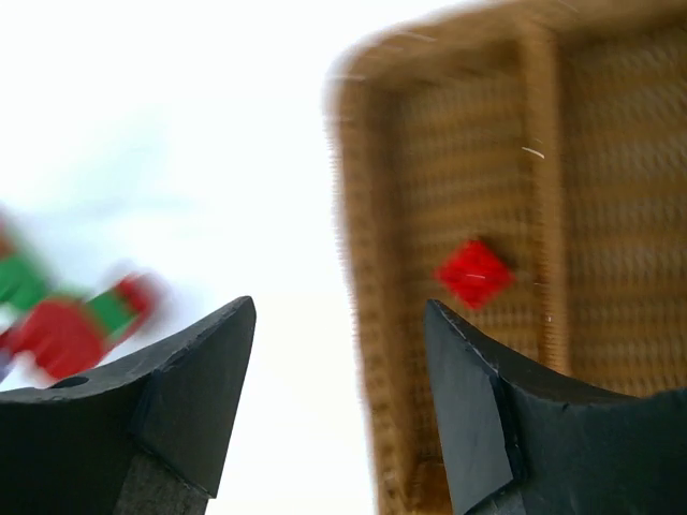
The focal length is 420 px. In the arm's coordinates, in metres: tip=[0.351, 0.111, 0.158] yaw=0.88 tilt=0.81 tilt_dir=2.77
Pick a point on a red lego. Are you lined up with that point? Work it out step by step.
Red lego: at (473, 274)
Going straight down, the gripper lands at: (409, 260)
Error right in the picture ≈ 0.041 m
Error up in the picture ≈ -0.004 m
Picture right, in the arm's axes = (cos(yaw), sin(yaw)) = (cos(0.88), sin(0.88)) = (0.637, 0.771)
Picture up, in the arm's axes = (-sin(yaw), cos(yaw)) = (-0.771, 0.637)
Move = error right × picture right + error up × picture up = 0.041 × (0.637, 0.771) + (-0.004) × (-0.771, 0.637) = (0.029, 0.029) m
Target = tip + move = (0.351, 0.111) + (0.029, 0.029) = (0.380, 0.140) m
Distance to move = √(0.029² + 0.029²) = 0.041 m
Lined up (within 0.02 m)? 0.041 ≥ 0.02, so no
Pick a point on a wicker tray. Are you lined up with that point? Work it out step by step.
Wicker tray: at (521, 126)
Going straight down, the gripper lands at: (409, 260)
Error right in the picture ≈ 0.064 m
Error up in the picture ≈ 0.081 m
Picture right, in the arm's axes = (cos(yaw), sin(yaw)) = (cos(0.88), sin(0.88)) = (0.637, 0.771)
Picture up, in the arm's axes = (-sin(yaw), cos(yaw)) = (-0.771, 0.637)
Move = error right × picture right + error up × picture up = 0.064 × (0.637, 0.771) + 0.081 × (-0.771, 0.637) = (-0.022, 0.101) m
Target = tip + move = (0.351, 0.111) + (-0.022, 0.101) = (0.329, 0.212) m
Distance to move = √((-0.022)² + 0.101²) = 0.103 m
Lined up (within 0.02 m)? 0.103 ≥ 0.02, so no
